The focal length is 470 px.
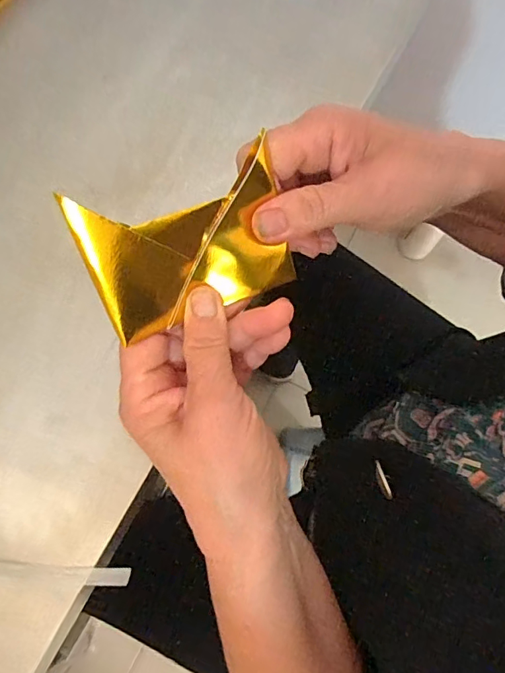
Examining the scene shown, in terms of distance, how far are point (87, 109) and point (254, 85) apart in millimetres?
125

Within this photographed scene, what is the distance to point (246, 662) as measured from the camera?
0.218m

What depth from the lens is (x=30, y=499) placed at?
0.889ft

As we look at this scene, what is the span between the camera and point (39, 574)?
258 mm

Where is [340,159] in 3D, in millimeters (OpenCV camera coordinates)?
(43, -87, 235)

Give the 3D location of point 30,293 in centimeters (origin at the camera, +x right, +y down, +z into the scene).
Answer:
(-14.3, -2.8, 30.6)

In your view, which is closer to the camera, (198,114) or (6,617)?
(6,617)

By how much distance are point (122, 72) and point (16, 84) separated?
3.12 inches

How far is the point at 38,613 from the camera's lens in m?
0.252

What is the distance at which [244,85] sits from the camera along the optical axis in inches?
13.85

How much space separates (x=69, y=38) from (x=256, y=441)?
356 mm

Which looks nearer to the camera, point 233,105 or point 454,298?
point 233,105

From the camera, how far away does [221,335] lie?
22.8cm

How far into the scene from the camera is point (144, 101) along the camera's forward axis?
35.5 centimetres

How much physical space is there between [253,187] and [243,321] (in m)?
0.069

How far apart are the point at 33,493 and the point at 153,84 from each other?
0.298m

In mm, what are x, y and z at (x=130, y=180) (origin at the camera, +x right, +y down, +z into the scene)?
(-85, -108, 330)

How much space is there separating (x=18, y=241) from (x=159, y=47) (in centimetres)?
19.1

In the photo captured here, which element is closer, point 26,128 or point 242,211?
point 242,211

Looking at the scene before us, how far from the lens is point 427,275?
0.563m

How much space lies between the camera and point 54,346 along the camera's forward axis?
297mm

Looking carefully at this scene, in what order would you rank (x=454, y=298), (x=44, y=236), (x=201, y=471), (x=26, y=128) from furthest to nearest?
(x=454, y=298) > (x=26, y=128) > (x=44, y=236) > (x=201, y=471)

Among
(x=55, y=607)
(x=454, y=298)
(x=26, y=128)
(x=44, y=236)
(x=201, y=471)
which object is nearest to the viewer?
(x=201, y=471)
